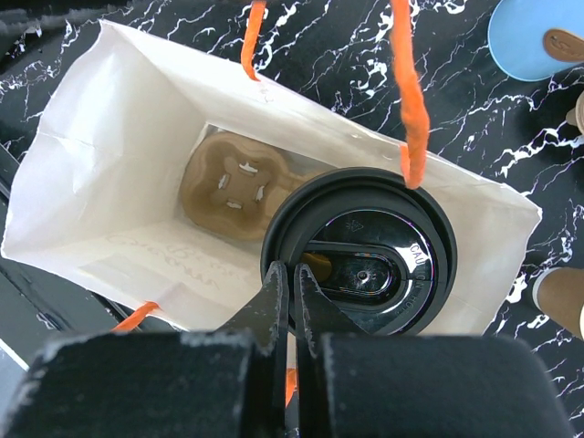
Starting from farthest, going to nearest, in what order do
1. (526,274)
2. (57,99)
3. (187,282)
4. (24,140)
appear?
(526,274) > (24,140) > (187,282) > (57,99)

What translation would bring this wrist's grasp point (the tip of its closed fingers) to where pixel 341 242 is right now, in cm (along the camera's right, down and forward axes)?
(2.1, -1.1, 0.0)

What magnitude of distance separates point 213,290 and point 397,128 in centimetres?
30.1

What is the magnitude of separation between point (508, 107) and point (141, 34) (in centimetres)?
41.6

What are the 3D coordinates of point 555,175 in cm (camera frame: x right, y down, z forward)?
(31.4, -5.7, 42.7)

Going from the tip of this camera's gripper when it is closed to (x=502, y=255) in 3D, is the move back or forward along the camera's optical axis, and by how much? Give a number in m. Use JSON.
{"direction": "forward", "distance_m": 0.022}

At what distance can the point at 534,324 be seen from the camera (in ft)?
1.47

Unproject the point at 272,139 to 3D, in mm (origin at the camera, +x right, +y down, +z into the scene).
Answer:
(-22, -79, 336)

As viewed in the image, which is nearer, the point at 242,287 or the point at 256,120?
the point at 242,287

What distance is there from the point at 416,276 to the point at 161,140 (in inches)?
8.09

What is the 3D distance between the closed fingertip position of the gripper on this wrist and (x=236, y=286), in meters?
0.11

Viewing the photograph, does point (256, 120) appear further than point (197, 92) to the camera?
Yes

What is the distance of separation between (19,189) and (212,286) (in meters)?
0.11

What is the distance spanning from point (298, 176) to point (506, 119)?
0.26 m

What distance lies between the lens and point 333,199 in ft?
0.49

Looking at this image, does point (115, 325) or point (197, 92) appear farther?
point (115, 325)

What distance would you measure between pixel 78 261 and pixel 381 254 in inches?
5.64

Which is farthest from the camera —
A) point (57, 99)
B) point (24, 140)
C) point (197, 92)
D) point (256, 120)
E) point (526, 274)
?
point (526, 274)

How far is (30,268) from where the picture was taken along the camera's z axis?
41.9 cm

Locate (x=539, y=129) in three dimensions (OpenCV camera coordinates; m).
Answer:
(0.290, -0.112, 0.420)

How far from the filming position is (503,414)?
1.17 inches

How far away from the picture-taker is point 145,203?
0.926ft

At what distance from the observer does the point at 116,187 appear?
219 millimetres

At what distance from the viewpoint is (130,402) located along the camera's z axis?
31mm

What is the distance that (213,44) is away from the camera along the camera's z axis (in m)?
0.40

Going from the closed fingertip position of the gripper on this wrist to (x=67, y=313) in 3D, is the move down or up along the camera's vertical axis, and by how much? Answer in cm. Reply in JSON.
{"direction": "down", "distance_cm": 9.0}

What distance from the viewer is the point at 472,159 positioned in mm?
422
